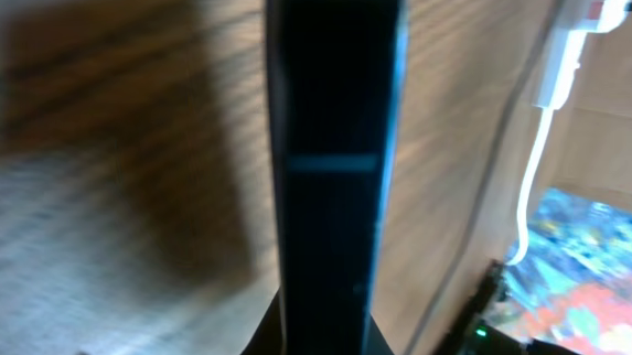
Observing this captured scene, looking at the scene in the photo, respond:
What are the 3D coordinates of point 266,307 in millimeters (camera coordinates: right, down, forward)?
(-10, 27, 77)

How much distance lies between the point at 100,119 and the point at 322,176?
0.259ft

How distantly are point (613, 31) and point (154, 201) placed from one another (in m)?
0.904

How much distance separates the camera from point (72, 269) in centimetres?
10.5

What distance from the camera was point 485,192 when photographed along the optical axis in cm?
41.7

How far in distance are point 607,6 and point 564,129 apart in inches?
17.06

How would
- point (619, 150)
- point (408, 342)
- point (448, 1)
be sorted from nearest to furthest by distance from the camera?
point (408, 342)
point (448, 1)
point (619, 150)

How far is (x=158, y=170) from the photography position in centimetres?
11.4

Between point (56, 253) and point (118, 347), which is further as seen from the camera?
point (118, 347)

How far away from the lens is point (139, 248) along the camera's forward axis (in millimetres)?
118

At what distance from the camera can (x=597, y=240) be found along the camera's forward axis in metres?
0.867

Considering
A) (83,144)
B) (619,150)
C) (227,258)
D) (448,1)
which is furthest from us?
(619,150)

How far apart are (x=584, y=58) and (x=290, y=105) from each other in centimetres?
78.3

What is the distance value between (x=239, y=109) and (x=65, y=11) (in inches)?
2.22

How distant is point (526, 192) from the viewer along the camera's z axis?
587 millimetres

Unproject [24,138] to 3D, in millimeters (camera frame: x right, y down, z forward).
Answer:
(-70, -9, 87)

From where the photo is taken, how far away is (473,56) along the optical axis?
265mm

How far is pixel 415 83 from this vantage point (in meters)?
0.214

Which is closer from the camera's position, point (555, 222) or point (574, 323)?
point (555, 222)

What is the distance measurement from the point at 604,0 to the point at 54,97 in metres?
0.475

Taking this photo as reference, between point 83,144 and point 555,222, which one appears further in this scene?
point 555,222

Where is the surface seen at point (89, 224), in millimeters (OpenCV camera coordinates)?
(-65, 13, 104)

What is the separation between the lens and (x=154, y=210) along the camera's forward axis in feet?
0.386
